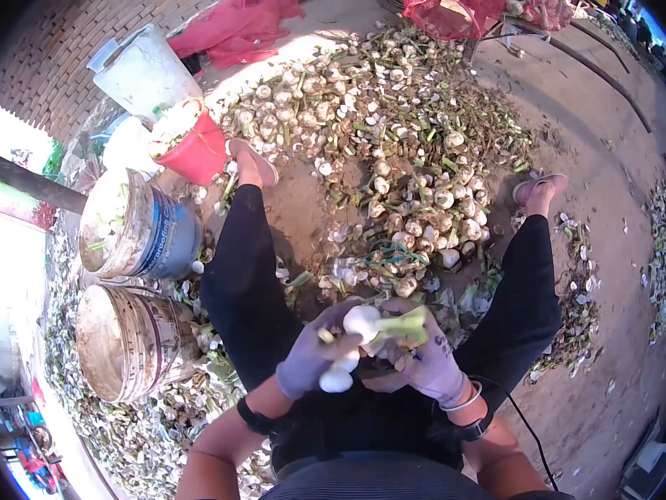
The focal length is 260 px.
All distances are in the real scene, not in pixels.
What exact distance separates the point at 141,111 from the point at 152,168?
28.0 cm

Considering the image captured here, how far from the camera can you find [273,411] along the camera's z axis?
0.306 metres

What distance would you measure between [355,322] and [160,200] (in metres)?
0.649

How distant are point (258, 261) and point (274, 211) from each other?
0.975ft

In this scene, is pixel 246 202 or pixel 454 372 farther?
pixel 246 202

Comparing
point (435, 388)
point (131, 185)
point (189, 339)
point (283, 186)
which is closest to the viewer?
point (435, 388)

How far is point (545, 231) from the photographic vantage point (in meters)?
0.542

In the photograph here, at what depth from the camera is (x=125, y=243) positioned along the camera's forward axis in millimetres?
472

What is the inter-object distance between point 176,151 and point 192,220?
0.246m

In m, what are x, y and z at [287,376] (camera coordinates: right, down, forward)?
(-0.062, 0.168, 0.311)

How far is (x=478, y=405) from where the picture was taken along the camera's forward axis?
27.2 centimetres

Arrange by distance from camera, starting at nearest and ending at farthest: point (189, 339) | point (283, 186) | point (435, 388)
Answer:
point (435, 388), point (189, 339), point (283, 186)

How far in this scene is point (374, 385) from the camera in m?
0.525

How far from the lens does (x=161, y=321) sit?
56.7cm

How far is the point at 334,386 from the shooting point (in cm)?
30.3

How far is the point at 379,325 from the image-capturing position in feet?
1.018

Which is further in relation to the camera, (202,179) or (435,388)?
(202,179)

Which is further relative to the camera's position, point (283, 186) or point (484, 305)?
point (283, 186)

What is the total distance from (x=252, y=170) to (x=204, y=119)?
249 millimetres

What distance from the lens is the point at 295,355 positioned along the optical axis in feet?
1.059

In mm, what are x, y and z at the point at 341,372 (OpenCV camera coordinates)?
(11, 163, 318)

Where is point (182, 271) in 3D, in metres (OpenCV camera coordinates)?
(-0.522, 0.070, 0.781)

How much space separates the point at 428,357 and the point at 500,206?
660mm
